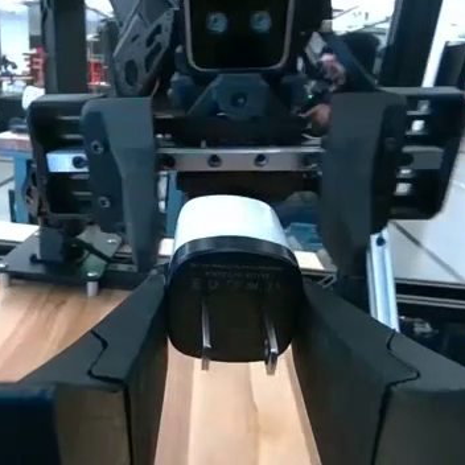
From the wrist camera's point of view, how high or low is the adapter relative to the gripper's aim?

1.2 cm up.

